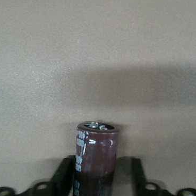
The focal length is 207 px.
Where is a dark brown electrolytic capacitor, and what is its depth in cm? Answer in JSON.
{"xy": [96, 149], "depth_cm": 13.0}
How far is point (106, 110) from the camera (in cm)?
15.7
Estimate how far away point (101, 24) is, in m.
0.154
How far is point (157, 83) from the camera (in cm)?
15.5
